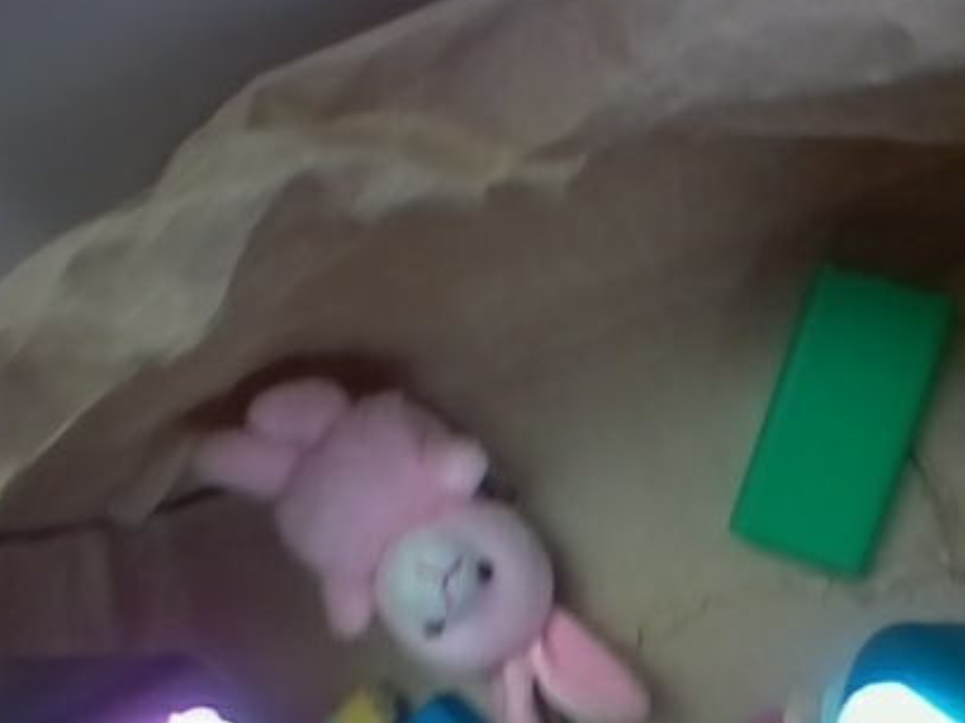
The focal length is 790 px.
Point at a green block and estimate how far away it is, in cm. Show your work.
Location: (868, 337)
Endpoints: (794, 558), (889, 282)
Size in the image = sqrt((889 - 794)^2 + (558 - 282)^2) = 292 px
Physical size: about 5.9 cm
Depth = focal length * physical size / size in the image = 790 * 5.9 / 292 = 16.0 cm
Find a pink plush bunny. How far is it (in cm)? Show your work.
Location: (368, 484)
Endpoints: (276, 389), (553, 705)
Size in the image = sqrt((553 - 276)^2 + (705 - 389)^2) = 420 px
Physical size: about 9.1 cm
Depth = focal length * physical size / size in the image = 790 * 9.1 / 420 = 17.1 cm
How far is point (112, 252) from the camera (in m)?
0.086
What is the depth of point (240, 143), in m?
0.086
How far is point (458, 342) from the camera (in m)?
0.182
